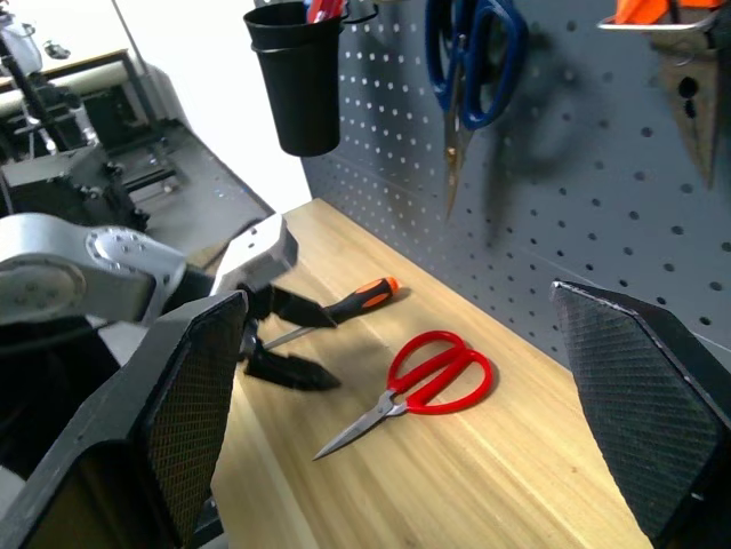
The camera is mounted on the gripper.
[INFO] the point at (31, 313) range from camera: 28.4 cm
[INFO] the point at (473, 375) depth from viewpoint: 39.7 cm
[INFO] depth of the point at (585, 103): 24.5 cm
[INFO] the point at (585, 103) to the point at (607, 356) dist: 21.1 cm
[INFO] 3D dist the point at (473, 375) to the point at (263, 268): 20.9 cm
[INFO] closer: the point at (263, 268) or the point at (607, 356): The point at (607, 356)
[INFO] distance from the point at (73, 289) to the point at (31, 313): 2.9 cm
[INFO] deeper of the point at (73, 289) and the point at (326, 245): The point at (326, 245)
